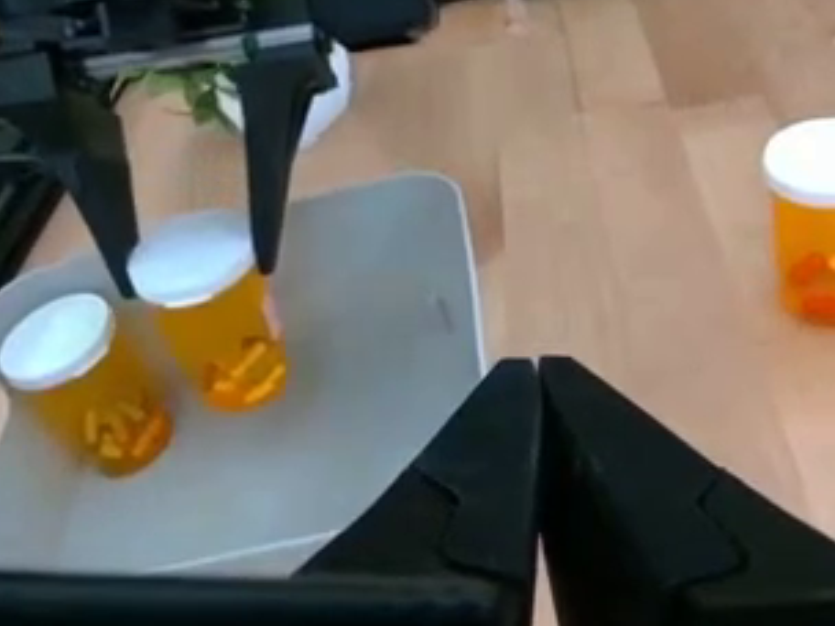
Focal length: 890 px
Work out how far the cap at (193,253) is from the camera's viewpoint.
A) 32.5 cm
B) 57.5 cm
A)
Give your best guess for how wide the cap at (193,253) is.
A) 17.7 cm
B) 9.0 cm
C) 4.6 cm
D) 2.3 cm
C)
